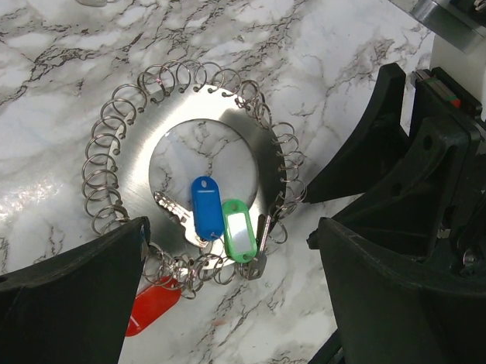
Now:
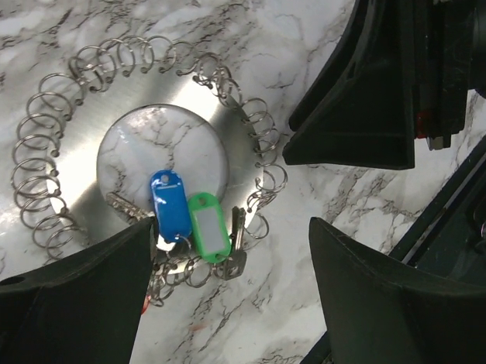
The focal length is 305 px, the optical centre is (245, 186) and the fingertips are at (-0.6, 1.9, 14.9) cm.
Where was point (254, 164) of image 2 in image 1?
[279, 179]
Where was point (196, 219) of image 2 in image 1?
[228, 222]
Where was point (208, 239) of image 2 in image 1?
[238, 241]
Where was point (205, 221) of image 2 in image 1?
[235, 224]
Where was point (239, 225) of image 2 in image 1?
[264, 231]
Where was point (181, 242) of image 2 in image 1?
[213, 241]
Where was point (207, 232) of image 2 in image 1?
[237, 234]
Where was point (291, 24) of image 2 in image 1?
[314, 63]
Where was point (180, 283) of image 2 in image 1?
[208, 280]
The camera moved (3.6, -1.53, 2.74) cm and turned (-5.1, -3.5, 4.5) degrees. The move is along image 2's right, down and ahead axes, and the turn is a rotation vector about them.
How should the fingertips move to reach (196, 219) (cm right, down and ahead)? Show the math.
In image 1: (228, 222)
Lens distortion: small
With the camera's turn undone = (228, 222) rotated by (5.1, 3.5, -4.5) degrees = (248, 195)
Shift in x = 248 - 196 = 52 px
Pixels from centre = 248 - 245 = 3 px
Depth = (focal length · move right - pixels from centre · move ahead) / shift = (305 · 3.6 - 3 · 2.74) / 52 = (1098 - 8.22) / 52 = 1089.78 / 52 = 21.0 cm
Right of the camera = (x - centre x) · depth / focal length = (196 - 245) · 21.0 / 305 = -3.4 cm
Down from the camera = (y - centre y) · depth / focal length = (219 - 186) · 21.0 / 305 = 2.3 cm
Offset = (right, down, depth) - fingertips = (-3.4, 2.3, 21.0) - (-0.6, 1.9, 14.9) = (-2.8, 0.4, 6.1) cm
Between the fingers? no
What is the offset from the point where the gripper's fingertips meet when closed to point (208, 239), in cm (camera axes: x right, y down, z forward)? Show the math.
In image 1: (238, 241)
Lens distortion: small
With the camera's turn undone = (238, 241) rotated by (5.1, 3.5, -4.5) degrees = (260, 213)
Shift in x = 260 - 208 = 52 px
Pixels from centre = 260 - 245 = 15 px
Depth = (focal length · move right - pixels from centre · move ahead) / shift = (305 · 3.6 - 15 · 2.74) / 52 = (1098 - 41.1) / 52 = 1056.9 / 52 = 20.3 cm
Right of the camera = (x - centre x) · depth / focal length = (208 - 245) · 20.3 / 305 = -2.5 cm
Down from the camera = (y - centre y) · depth / focal length = (239 - 186) · 20.3 / 305 = 3.5 cm
Offset = (right, down, depth) - fingertips = (-2.5, 3.5, 20.3) - (-0.6, 1.9, 14.9) = (-1.9, 1.6, 5.4) cm
Between the fingers? no
